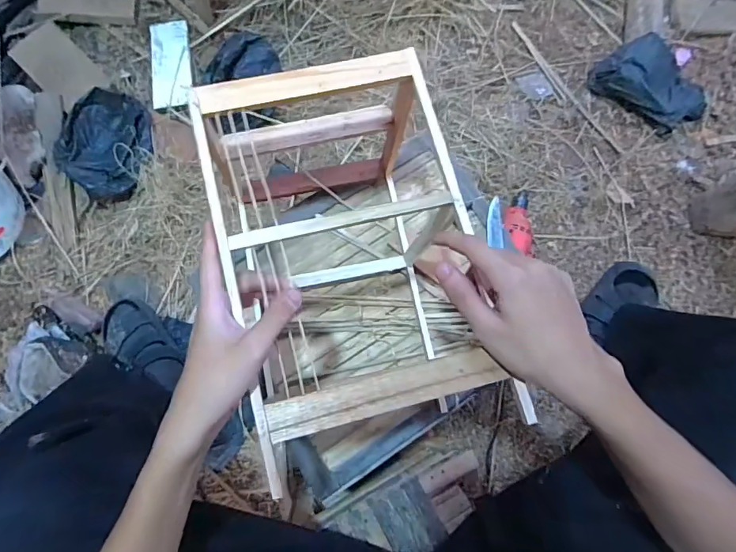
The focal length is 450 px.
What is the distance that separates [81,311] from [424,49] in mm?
971

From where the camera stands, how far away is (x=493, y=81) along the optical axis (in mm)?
1122

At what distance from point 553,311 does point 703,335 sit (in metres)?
0.314

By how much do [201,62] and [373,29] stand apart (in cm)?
41.8

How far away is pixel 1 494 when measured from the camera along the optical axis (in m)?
0.369

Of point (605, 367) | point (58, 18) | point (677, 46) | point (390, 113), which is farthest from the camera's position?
point (677, 46)

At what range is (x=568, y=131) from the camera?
1073 mm

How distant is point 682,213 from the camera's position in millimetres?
1009

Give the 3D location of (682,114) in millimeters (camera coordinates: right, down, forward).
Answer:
(667, -345, 1014)

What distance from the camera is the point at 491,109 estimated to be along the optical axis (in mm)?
1088

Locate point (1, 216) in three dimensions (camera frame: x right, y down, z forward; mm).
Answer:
(-736, -120, 866)

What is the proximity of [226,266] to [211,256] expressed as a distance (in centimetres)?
1.4

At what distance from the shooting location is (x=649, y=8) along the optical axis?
1.097 m

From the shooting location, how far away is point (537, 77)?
112.9 cm

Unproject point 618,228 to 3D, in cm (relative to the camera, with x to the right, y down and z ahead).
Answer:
(54.0, -10.2, 102.2)

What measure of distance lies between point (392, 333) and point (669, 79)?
937 millimetres

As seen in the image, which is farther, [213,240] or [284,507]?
[284,507]

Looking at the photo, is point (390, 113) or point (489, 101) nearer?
point (390, 113)

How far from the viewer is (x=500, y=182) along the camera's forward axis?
1.034 m

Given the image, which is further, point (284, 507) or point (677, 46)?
point (677, 46)

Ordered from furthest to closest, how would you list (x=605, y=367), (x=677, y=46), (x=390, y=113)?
(x=677, y=46) → (x=390, y=113) → (x=605, y=367)

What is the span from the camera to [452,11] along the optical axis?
1.124 m

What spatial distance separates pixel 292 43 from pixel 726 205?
3.217 ft
